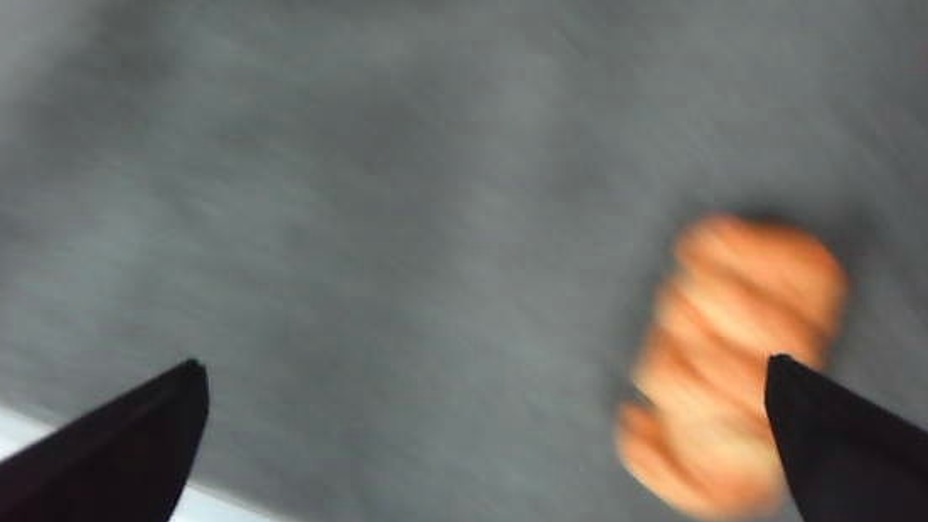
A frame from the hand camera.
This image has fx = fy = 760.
<question>Find the distance between the golden-orange bread seen at (758, 290) and the camera. Tell me briefly.</question>
<answer>That's 26.9 cm.</answer>
<question>How much do the fingers need to go left or right to get in line with the golden-orange bread seen at (758, 290)? Tell me briefly.</question>
<answer>9.6 cm to the right to line up with the golden-orange bread seen at (758, 290).</answer>
